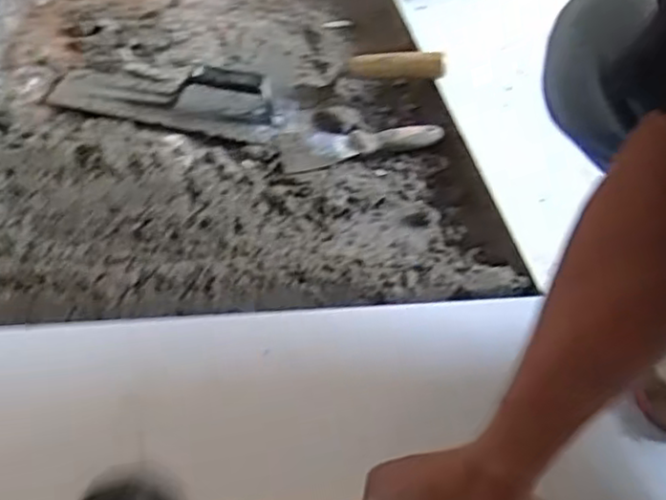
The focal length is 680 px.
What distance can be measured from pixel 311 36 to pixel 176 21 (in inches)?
8.33

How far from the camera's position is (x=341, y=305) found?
628 mm

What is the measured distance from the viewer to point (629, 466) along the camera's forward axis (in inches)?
22.11

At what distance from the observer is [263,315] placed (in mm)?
594

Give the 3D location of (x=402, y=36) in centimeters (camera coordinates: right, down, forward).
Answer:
(10.8, -33.5, 105.2)

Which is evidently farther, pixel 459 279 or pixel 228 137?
pixel 228 137

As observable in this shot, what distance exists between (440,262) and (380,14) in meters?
0.526

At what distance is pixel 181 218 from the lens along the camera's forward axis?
683mm

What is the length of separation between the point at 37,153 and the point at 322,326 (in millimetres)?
360

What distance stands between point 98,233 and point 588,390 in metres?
0.478

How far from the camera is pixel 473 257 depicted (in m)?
0.724

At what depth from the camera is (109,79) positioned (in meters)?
0.870

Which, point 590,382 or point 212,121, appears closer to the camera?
point 590,382

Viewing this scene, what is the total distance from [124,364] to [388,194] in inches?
14.23

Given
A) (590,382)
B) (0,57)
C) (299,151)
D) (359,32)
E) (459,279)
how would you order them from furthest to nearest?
(359,32), (0,57), (299,151), (459,279), (590,382)

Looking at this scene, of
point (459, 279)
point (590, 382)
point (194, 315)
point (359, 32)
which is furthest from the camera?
point (359, 32)

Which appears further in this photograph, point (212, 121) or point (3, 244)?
point (212, 121)

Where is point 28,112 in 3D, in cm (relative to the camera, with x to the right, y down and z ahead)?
(-37.8, -17.1, 80.4)

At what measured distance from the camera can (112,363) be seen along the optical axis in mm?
548

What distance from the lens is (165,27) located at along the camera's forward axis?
39.22 inches

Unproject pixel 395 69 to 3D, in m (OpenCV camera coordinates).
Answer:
(0.081, -0.241, 0.895)

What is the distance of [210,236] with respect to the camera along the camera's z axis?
0.677 m

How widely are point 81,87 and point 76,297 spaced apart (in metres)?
0.384
